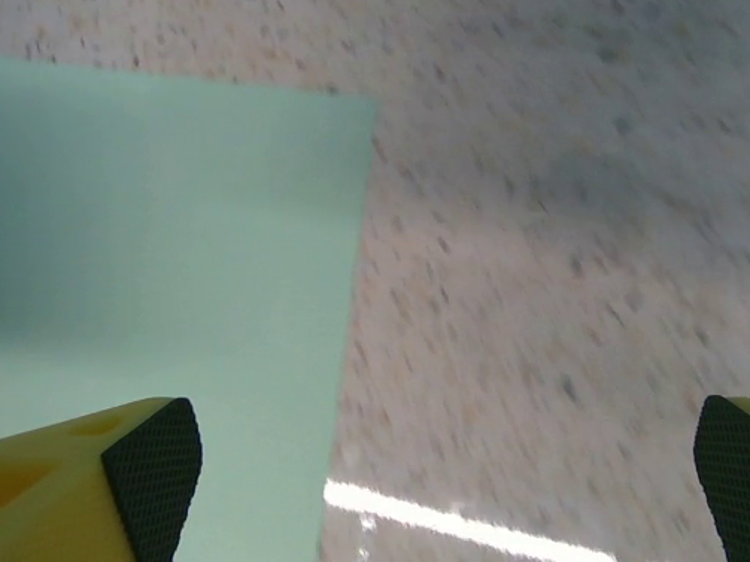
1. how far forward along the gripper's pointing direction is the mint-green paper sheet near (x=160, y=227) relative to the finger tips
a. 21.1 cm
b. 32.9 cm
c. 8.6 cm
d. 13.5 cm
c
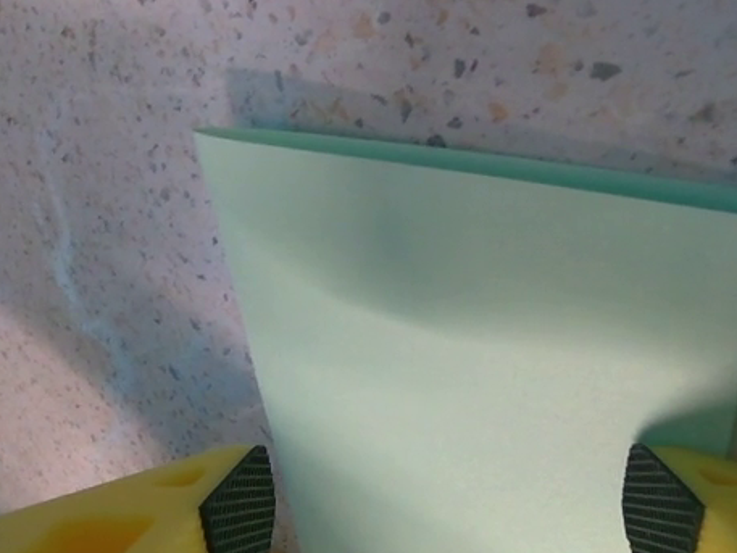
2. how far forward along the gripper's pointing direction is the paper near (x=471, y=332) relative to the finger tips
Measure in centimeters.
1.7 cm
